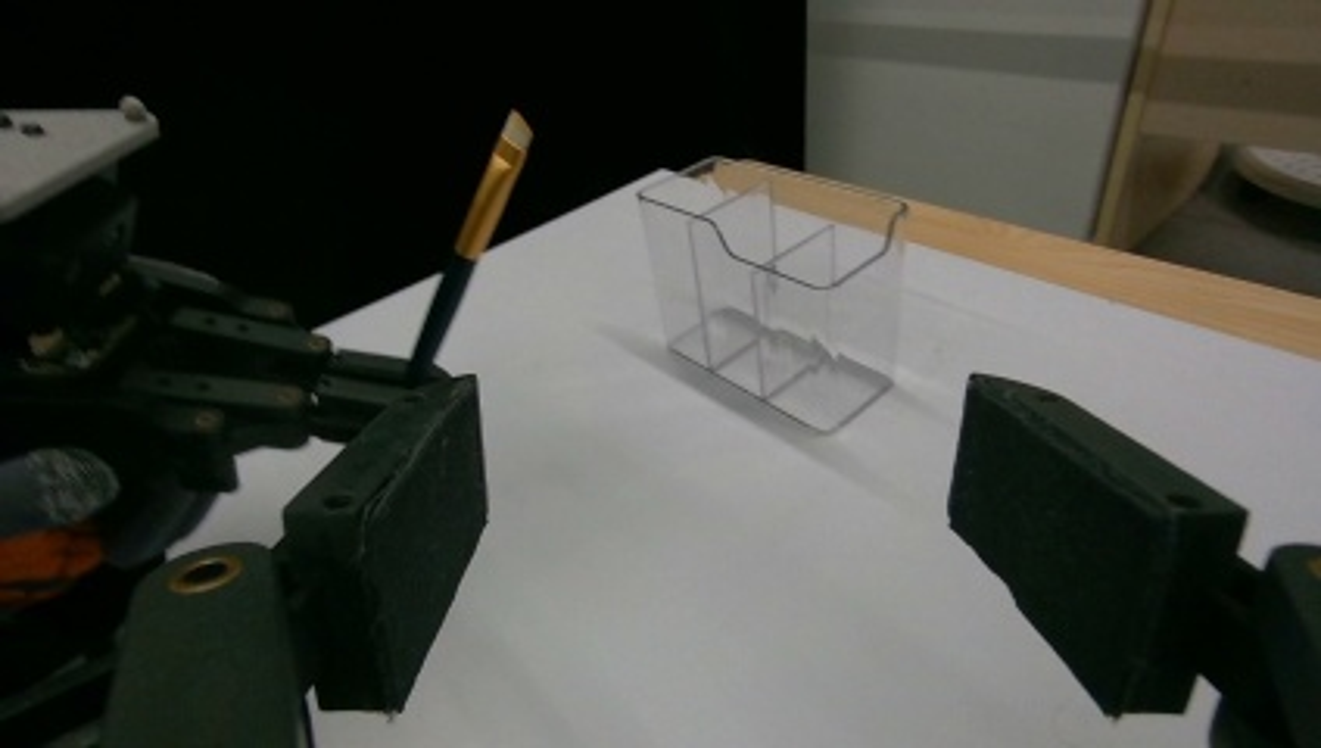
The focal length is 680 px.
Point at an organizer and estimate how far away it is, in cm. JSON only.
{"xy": [755, 225], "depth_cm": 35.7}
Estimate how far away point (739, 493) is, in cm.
31.5
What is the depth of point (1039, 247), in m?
0.477
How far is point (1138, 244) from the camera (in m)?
1.495
